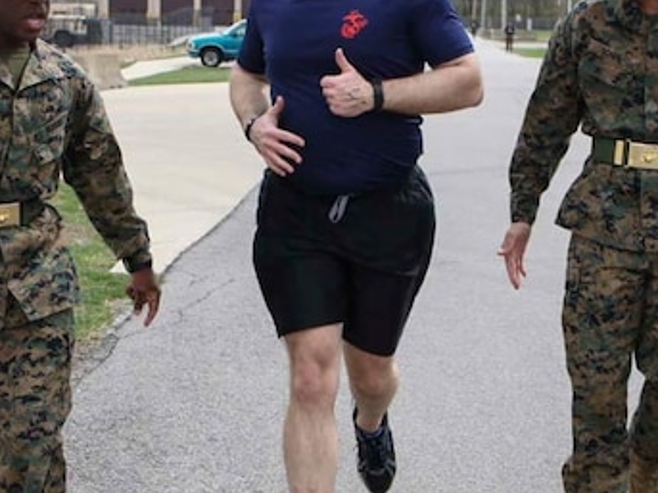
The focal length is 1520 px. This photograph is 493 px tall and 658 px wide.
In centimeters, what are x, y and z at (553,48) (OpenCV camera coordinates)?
(67, -59, 454)

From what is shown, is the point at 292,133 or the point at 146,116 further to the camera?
the point at 146,116

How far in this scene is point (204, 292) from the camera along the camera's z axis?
9391mm

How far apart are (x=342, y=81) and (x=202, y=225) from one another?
845 centimetres

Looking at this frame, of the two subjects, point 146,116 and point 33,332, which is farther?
point 146,116

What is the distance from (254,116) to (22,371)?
1189 mm

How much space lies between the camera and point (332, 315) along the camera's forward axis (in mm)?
4471

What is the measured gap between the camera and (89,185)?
4429 millimetres

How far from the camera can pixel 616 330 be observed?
14.4 ft

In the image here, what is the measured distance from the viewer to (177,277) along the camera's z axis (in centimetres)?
998

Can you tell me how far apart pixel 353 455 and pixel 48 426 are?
208 cm

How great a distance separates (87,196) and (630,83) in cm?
161

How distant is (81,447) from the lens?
229 inches

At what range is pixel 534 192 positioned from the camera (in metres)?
4.71

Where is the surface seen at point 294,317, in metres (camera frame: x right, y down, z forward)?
(-0.10, 0.21, 4.43)

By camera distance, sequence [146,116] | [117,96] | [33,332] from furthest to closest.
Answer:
[117,96] > [146,116] > [33,332]

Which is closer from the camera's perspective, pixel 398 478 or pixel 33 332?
pixel 33 332

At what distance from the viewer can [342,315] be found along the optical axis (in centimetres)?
453

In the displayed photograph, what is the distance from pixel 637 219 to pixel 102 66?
99.1ft

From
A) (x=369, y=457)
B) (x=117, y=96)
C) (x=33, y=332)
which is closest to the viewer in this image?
(x=33, y=332)

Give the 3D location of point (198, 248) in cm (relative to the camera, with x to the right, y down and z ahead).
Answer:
(-97, 1, 1130)

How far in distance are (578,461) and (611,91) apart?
1107 mm

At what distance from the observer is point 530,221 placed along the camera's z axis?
4736mm
